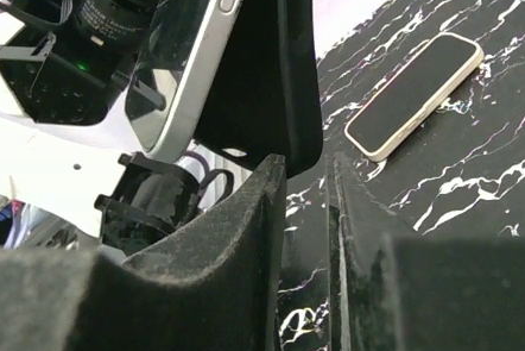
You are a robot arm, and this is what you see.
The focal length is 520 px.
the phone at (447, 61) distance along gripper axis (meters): 0.275
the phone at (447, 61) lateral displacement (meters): 0.126 to the right
